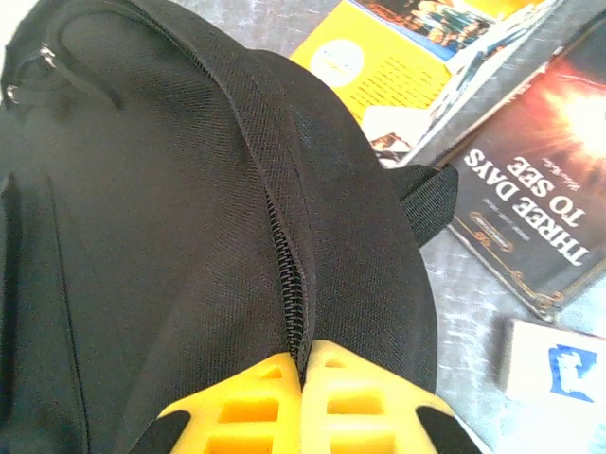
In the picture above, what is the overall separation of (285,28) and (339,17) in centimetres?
6.1

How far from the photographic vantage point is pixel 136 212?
207mm

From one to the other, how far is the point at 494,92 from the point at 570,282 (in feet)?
0.545

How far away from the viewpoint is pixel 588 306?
0.270m

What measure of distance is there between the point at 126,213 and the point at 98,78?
0.078 metres

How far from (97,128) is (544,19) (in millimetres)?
360

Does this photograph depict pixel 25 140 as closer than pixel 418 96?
Yes

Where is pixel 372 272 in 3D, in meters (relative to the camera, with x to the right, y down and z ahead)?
(0.025, 0.015, 0.128)

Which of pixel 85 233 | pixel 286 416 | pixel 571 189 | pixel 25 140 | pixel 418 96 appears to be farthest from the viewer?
pixel 418 96

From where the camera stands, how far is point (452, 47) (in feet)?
1.050

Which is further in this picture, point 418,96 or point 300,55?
point 300,55

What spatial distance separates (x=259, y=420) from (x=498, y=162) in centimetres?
28.6

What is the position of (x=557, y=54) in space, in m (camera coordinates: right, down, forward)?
(0.198, -0.133, 0.283)

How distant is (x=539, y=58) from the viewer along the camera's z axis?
311 millimetres

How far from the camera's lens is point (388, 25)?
34.4 cm

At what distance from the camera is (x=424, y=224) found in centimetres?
19.3

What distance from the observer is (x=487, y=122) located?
0.292 m

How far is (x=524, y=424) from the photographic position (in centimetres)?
26.7

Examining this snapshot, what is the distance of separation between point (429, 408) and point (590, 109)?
31.6 centimetres

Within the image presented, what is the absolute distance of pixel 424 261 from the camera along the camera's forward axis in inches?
12.11

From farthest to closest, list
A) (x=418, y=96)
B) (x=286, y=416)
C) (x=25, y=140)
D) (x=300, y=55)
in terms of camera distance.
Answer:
(x=300, y=55), (x=418, y=96), (x=25, y=140), (x=286, y=416)

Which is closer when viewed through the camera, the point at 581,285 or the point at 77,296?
the point at 77,296

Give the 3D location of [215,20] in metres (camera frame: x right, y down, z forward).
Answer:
(-0.094, -0.236, 0.419)
